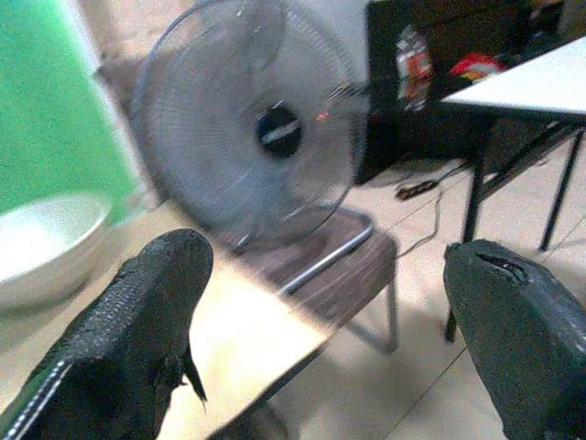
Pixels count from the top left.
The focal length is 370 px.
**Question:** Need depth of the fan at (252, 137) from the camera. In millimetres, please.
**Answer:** Approx. 611 mm

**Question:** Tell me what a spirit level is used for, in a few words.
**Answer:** Checking whether surfaces are level

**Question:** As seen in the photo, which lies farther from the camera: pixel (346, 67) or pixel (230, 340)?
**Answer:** Pixel (346, 67)

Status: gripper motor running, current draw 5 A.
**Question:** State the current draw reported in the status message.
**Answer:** The reported current draw is 5 A.

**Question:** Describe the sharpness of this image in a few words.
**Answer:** Blurry and grainy

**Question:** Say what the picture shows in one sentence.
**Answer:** Two black gripper fingers frame a tabletop with a white bowl on it, with a fan, a chair and a white-topped table beyond on a tiled floor.

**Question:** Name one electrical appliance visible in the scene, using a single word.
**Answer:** Fan

